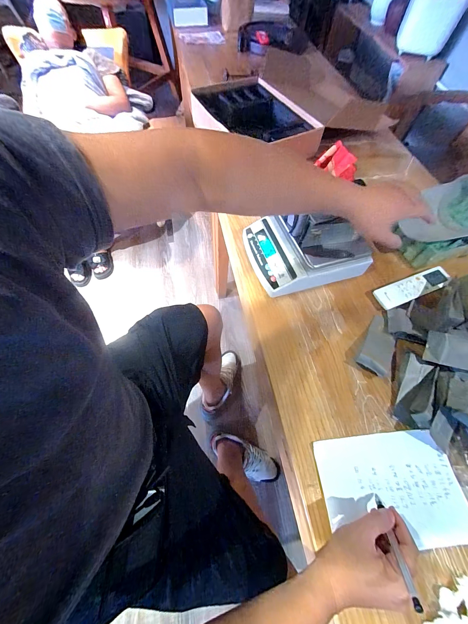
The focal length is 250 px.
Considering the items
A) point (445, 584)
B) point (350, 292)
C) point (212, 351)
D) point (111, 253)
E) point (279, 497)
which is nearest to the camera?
point (445, 584)

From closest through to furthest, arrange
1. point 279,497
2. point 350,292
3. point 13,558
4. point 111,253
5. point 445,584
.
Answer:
point 13,558 < point 445,584 < point 350,292 < point 279,497 < point 111,253

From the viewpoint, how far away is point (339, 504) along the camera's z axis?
37.3 cm

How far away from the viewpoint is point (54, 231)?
0.208 m

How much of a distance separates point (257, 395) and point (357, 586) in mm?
897

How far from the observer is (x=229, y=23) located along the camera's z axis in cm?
128.8

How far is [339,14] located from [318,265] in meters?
2.487

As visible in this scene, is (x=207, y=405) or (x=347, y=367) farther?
(x=207, y=405)

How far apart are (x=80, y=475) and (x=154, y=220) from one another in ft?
0.943

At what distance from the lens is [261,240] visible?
569 millimetres

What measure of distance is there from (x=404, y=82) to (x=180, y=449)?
244.2cm

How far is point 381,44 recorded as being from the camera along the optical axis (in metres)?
1.651

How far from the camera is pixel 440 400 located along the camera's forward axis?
405 millimetres

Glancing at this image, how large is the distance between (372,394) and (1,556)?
0.502m

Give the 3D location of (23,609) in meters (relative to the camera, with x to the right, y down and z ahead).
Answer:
(-0.146, 0.206, 0.171)

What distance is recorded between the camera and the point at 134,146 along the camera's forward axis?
0.234 meters

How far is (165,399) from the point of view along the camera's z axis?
0.555 m

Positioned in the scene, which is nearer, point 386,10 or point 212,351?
point 212,351

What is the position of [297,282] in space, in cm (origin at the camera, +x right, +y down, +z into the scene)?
(13.3, -6.1, 51.2)

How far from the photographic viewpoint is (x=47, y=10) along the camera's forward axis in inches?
47.22

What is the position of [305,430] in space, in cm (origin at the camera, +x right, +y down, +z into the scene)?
(12.3, 20.3, 42.0)

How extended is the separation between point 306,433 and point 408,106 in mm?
1429

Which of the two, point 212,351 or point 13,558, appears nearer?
point 13,558
